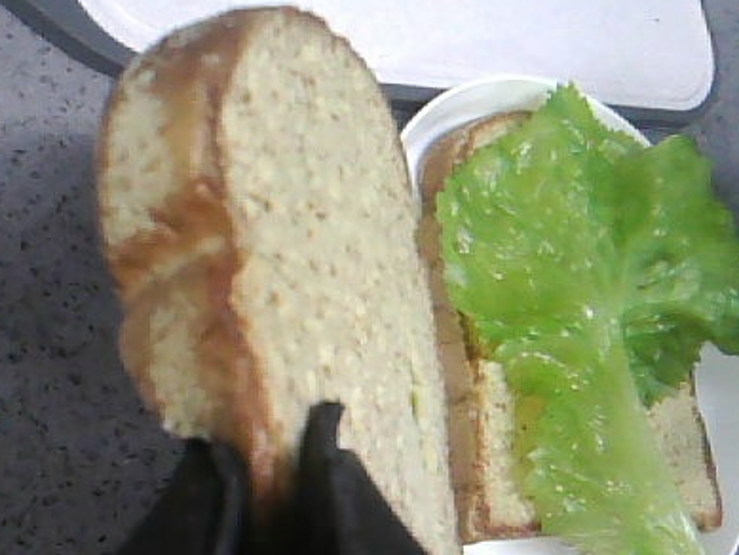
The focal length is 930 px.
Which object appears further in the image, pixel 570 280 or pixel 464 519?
pixel 570 280

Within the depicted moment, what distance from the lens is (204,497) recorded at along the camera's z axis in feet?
0.325

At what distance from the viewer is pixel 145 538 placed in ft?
0.296

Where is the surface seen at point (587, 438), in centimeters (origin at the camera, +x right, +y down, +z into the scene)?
(6.3, 4.6, 27.6)

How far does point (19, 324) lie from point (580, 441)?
159mm

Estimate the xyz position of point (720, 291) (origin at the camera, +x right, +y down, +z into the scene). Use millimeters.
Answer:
(112, 5, 313)

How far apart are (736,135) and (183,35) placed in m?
0.372

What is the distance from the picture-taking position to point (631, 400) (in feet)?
0.933

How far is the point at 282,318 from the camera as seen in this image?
0.120 m

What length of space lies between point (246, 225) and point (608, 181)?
0.727 ft

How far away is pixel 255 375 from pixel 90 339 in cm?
13.4

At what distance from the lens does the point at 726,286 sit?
0.317 m

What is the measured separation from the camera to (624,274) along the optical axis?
300mm

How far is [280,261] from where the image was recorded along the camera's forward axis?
12.3cm

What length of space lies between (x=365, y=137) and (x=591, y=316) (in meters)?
0.146

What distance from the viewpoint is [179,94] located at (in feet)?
0.401

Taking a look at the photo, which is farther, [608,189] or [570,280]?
[608,189]

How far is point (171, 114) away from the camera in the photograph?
0.398 feet

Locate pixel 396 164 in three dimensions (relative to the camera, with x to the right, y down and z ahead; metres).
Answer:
(0.005, -0.021, 0.176)

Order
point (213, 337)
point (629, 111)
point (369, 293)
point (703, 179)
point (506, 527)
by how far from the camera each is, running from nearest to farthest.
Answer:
point (213, 337), point (369, 293), point (506, 527), point (703, 179), point (629, 111)

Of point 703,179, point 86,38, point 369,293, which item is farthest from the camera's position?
point 703,179

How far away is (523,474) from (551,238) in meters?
0.073

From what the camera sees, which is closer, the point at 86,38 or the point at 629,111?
the point at 86,38
